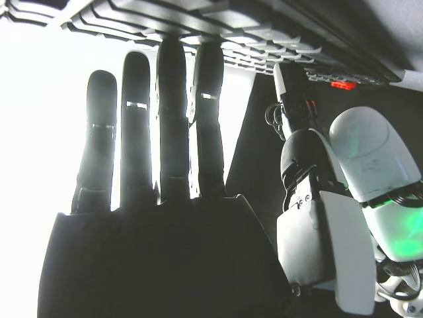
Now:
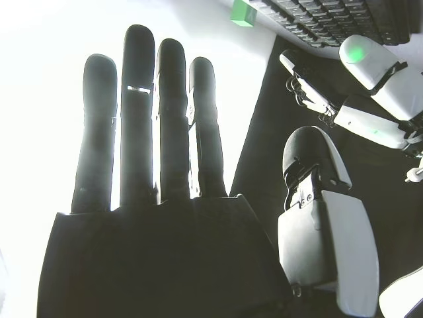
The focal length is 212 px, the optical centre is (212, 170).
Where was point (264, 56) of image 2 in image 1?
[246, 81]
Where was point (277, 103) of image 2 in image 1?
[264, 128]
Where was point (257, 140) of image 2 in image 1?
[243, 168]
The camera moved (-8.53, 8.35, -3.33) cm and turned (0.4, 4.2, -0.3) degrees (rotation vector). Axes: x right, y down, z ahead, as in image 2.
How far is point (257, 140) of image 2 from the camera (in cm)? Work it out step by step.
In image 1: (243, 168)
Lens distortion: small
Without the rotation = (243, 168) rotated by (-0.4, -4.2, 0.3) degrees = (227, 170)
Shift in x = 227 - 257 = -30 px
Pixels from centre = 227 - 212 = 15 px
Depth = (focal length * move right - pixels from centre * move ahead) / shift = (212 * (-8.53) - 15 * (-3.33)) / (-30) = (-1808.36 - (-49.95)) / (-30) = -1758.41 / (-30) = 58.6 cm
